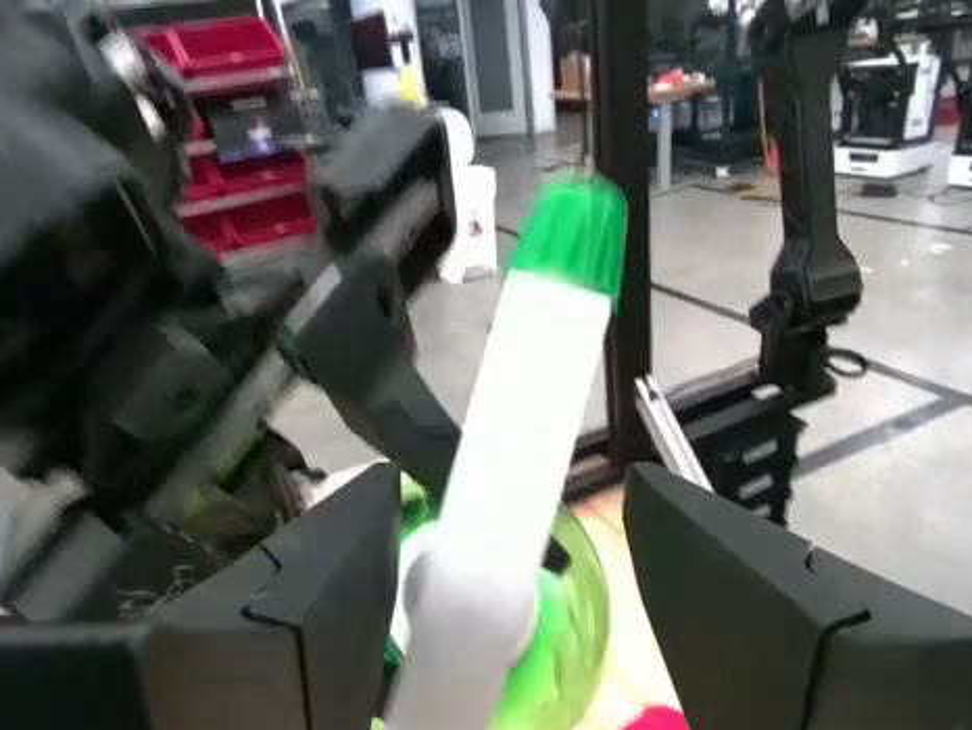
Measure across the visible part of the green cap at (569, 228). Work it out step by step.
True size ≈ 1.3 cm
Opposite edges: (532, 217), (623, 245)
Size in pixels = √((623 − 532)² + (245 − 217)²) = 95 px
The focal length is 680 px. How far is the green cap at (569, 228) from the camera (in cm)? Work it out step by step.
Distance from the camera = focal length × true size / size in pixels = 680 × 1.3 / 95 = 9.3 cm
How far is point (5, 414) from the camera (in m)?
0.120
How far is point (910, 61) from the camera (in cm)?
444.4
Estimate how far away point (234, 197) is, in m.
4.346
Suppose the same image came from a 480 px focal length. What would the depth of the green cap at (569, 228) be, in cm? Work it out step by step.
Distance from the camera = focal length × true size / size in pixels = 480 × 1.3 / 95 = 6.6 cm
